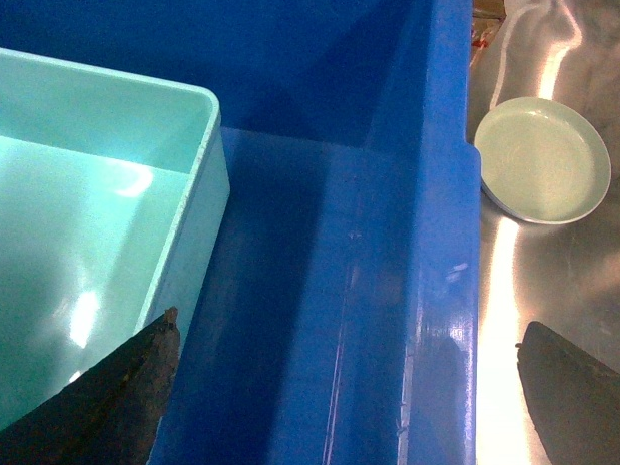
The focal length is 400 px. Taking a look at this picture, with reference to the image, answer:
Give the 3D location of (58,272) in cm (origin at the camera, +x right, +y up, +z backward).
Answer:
(-18.1, -2.9, -29.0)

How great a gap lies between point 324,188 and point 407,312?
21.3cm

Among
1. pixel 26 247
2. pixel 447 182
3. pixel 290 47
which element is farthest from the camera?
pixel 26 247

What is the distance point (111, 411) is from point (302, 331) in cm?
22.5

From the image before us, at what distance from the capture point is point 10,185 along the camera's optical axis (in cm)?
30.9

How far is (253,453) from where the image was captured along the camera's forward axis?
262 millimetres

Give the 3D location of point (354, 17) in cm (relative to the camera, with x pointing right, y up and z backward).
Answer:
(2.4, 11.6, -21.7)

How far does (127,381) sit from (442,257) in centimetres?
9.3

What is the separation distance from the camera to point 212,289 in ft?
0.964

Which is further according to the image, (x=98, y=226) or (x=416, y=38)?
(x=98, y=226)

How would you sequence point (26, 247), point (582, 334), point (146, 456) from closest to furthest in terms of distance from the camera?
point (146, 456) → point (26, 247) → point (582, 334)

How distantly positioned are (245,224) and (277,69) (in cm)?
11.5

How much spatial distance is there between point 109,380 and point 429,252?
0.305ft

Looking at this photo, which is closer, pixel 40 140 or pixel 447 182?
pixel 447 182

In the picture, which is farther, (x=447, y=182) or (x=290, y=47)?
(x=290, y=47)

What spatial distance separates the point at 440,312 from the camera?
4.68 inches

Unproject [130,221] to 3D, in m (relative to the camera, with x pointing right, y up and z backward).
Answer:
(-0.134, 0.008, -0.300)

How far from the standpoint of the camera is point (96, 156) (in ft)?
1.030

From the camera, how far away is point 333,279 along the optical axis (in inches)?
11.91

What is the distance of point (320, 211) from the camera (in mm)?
319

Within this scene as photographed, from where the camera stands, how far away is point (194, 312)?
0.287 metres

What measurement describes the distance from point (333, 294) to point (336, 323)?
0.021 meters

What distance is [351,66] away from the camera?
24.6cm
